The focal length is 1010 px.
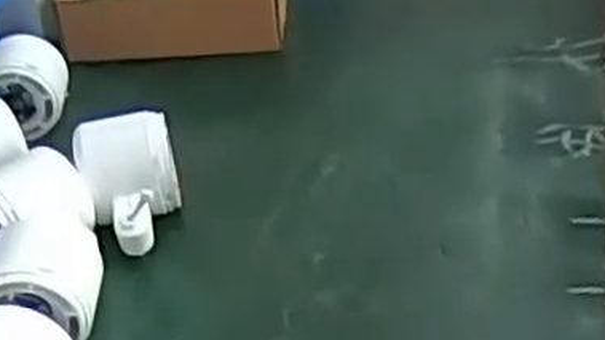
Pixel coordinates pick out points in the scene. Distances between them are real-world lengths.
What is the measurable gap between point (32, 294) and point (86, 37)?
33.6 cm

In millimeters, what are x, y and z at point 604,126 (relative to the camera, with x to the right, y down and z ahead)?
(179, -26, 613)

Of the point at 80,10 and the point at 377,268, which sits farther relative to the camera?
the point at 80,10

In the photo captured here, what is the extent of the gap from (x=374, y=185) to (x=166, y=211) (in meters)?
0.123

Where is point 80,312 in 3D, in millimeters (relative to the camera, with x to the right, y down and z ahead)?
(-103, 66, 466)

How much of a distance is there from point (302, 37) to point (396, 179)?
22.8cm

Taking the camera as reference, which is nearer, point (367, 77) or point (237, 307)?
point (237, 307)

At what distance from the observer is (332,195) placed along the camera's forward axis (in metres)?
0.587

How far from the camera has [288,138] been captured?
2.249 feet

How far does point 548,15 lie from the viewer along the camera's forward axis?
776mm

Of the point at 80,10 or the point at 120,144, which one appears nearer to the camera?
the point at 120,144

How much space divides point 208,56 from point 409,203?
25.3 cm

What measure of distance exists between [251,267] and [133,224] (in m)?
0.074

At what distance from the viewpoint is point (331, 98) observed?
2.301ft

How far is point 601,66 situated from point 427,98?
4.51 inches

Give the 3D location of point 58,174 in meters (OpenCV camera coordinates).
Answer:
(-0.132, 0.003, 0.539)

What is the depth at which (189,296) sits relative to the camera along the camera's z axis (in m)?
0.536

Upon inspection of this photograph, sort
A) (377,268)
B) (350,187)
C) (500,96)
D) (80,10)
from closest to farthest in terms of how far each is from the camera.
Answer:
(377,268)
(350,187)
(500,96)
(80,10)

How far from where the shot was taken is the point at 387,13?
83.2cm

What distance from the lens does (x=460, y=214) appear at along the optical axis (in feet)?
1.854

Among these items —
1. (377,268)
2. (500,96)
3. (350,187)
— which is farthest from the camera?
(500,96)

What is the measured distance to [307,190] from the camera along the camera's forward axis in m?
0.606

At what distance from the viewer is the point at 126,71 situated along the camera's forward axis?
0.761 meters
